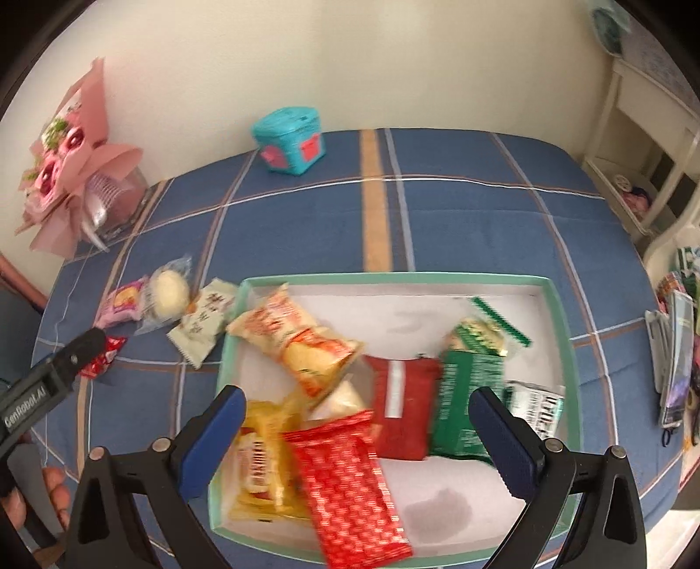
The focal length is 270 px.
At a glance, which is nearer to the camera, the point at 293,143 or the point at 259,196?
the point at 293,143

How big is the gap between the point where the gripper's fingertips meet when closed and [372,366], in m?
0.06

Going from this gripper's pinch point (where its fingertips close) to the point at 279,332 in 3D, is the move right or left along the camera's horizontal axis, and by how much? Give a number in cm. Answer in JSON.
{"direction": "left", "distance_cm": 5.6}

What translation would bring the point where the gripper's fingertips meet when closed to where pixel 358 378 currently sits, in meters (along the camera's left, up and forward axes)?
(-0.001, -0.014, 0.061)

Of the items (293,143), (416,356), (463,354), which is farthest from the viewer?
(293,143)

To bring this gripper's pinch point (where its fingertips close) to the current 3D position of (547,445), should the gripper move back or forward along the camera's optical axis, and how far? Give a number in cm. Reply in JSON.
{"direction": "back", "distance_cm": 6.9}

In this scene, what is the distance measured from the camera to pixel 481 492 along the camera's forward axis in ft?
0.52

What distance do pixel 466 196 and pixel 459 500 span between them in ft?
1.05

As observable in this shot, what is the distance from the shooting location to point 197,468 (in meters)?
0.06

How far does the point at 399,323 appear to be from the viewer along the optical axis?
229 millimetres

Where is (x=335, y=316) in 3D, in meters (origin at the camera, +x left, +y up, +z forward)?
(0.017, -0.007, 0.238)

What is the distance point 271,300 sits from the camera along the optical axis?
211 mm

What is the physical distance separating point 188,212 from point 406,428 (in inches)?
16.24

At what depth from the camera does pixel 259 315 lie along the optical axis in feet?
0.67

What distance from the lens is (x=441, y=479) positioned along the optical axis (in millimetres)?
168

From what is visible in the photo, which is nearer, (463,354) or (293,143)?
(463,354)

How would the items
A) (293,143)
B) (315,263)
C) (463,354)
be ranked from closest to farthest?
(463,354) < (315,263) < (293,143)

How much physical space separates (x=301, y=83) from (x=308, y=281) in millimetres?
346

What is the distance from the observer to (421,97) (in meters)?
0.33

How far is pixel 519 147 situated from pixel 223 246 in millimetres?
500

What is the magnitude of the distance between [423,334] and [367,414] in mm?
89

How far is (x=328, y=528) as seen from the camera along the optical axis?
130mm

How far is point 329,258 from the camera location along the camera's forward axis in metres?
0.27

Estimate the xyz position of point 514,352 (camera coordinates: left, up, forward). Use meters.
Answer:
(-0.130, -0.035, 0.190)

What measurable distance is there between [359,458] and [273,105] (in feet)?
1.61

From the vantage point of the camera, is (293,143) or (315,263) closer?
(315,263)

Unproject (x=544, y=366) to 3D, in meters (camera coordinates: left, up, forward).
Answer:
(-0.171, -0.052, 0.194)
